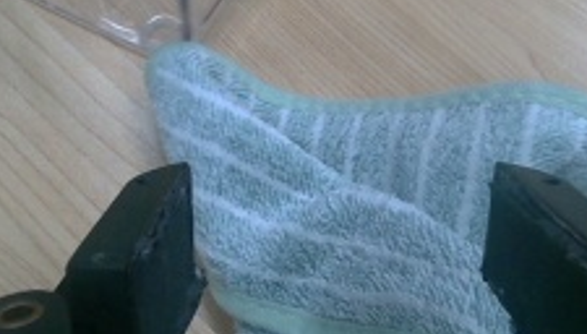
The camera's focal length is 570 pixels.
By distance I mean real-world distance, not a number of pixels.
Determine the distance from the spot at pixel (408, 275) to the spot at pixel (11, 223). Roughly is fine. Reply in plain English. Approximately 12 centimeters.
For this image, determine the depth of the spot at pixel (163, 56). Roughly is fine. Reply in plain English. 18 centimeters, roughly.
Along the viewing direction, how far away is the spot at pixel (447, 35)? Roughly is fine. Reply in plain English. Its depth is about 22 centimeters.
